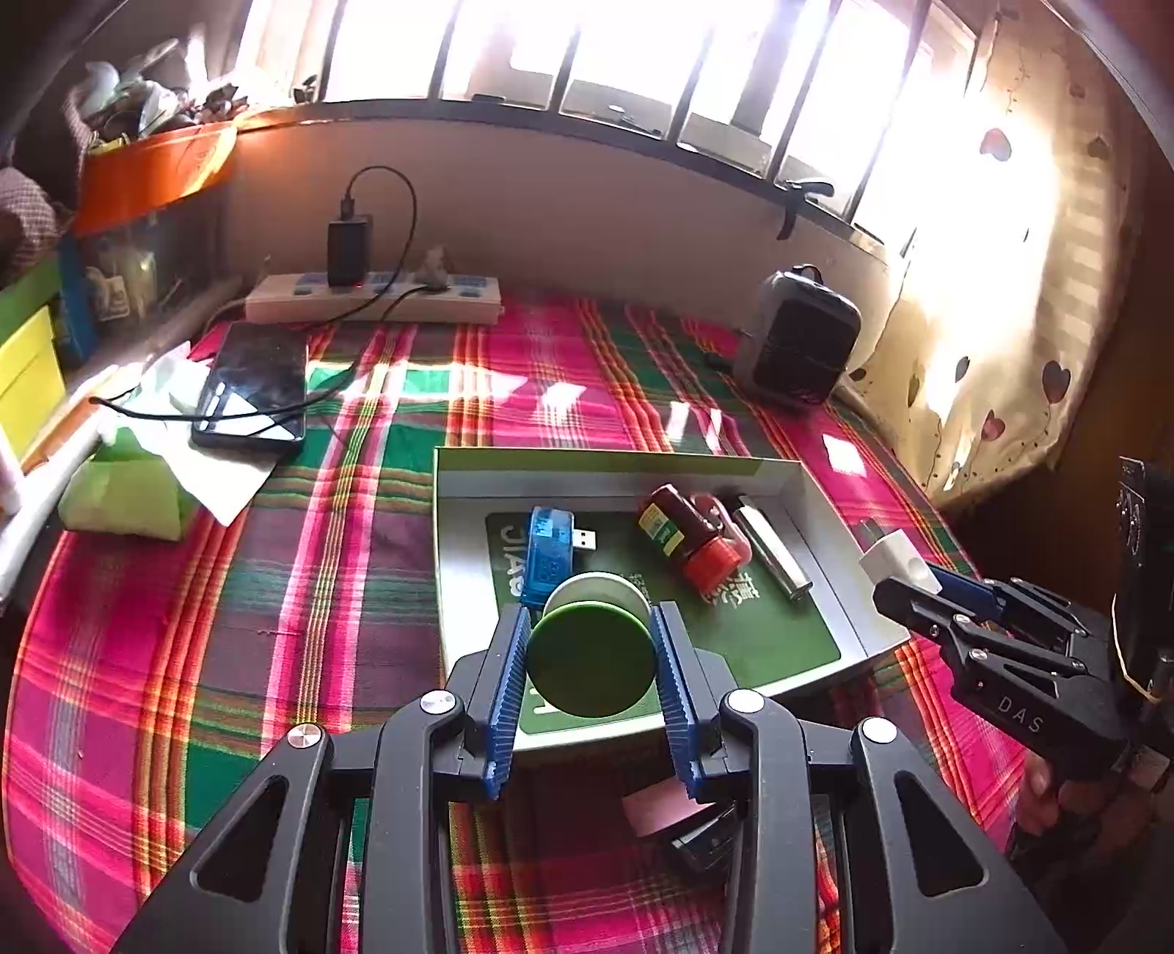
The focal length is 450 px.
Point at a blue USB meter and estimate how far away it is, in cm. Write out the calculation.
Position in the image: (552, 528)
Endpoints: (526, 556), (572, 562)
Size in pixels = sqrt((572 - 526)^2 + (562 - 556)^2) = 46 px
True size: about 2.2 cm
Depth = focal length * true size / size in pixels = 450 * 2.2 / 46 = 21.5 cm
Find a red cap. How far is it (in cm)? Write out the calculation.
Position in the image: (715, 561)
Endpoints: (691, 583), (732, 545)
Size in pixels = sqrt((732 - 691)^2 + (583 - 545)^2) = 56 px
True size: about 2.9 cm
Depth = focal length * true size / size in pixels = 450 * 2.9 / 56 = 23.3 cm
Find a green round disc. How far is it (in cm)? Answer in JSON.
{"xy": [588, 654], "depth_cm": 10.3}
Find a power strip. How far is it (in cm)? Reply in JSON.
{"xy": [283, 299], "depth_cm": 32.0}
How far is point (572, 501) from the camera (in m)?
0.257
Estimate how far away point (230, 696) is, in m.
0.132
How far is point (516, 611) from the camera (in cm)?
11.2
